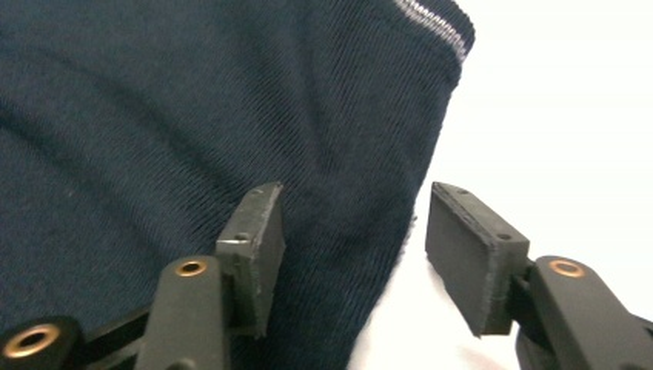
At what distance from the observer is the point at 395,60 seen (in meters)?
0.137

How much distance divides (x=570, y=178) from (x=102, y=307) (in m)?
0.171

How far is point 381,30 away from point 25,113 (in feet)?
0.504

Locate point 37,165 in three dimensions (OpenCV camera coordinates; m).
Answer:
(-0.107, -0.007, 0.123)

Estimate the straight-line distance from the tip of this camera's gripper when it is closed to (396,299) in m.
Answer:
0.042

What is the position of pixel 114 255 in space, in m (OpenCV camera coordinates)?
(-0.067, 0.022, 0.105)

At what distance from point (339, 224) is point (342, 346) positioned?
3.3 cm

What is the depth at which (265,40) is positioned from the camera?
152mm

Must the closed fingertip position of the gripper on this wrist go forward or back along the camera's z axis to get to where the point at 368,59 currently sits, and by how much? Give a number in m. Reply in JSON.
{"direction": "forward", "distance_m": 0.026}

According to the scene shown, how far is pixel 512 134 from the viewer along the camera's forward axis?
14.0 centimetres

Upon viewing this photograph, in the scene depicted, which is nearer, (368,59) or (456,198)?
(456,198)

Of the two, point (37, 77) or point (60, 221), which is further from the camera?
point (37, 77)

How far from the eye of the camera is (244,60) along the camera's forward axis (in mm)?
149

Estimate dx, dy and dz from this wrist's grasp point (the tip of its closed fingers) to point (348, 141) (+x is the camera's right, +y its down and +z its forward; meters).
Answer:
(0.000, -0.023, 0.017)

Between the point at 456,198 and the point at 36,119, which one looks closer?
the point at 456,198

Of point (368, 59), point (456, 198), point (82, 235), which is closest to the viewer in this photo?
point (456, 198)

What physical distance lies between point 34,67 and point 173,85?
6.8 centimetres

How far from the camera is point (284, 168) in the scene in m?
0.121

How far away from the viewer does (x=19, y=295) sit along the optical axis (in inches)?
3.89

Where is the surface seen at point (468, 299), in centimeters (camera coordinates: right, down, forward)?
(3.4, 2.7, 7.9)

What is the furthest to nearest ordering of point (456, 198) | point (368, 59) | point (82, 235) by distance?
point (368, 59) → point (82, 235) → point (456, 198)

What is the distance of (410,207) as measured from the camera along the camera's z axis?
0.107 meters

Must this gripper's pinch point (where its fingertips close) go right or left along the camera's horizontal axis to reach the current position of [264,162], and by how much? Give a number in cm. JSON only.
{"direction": "left", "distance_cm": 2.9}

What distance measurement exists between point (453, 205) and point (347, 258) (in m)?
0.033

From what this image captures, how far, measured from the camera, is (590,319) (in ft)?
0.170

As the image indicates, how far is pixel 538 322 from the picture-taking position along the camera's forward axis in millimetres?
62

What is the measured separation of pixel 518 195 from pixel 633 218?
4.1 centimetres
